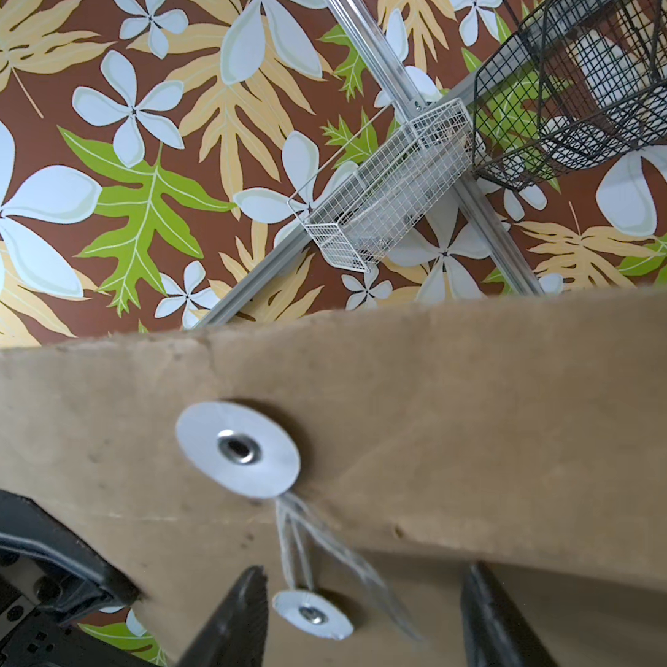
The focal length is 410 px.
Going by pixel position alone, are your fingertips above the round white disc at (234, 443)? No.
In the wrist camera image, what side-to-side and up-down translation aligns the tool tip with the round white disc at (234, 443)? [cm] 2.6 centimeters left, 3.5 centimeters up.
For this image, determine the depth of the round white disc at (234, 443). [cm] Approx. 8.4 centimeters.
